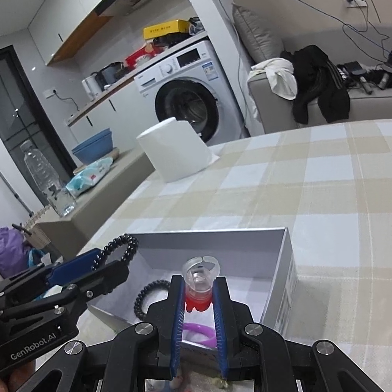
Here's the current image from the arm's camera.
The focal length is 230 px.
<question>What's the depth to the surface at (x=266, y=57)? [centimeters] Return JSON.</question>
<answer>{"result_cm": 117.3}</answer>
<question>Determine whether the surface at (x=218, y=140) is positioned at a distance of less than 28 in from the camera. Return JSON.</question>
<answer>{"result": false}</answer>
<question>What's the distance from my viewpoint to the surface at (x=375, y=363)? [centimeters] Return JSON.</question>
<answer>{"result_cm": 9.2}</answer>
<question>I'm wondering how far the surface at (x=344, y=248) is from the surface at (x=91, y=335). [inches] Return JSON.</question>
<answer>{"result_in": 11.7}</answer>
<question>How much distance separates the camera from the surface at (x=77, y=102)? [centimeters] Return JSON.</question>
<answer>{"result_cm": 226.7}</answer>
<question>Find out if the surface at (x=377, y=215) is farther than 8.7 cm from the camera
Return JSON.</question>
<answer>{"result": true}</answer>
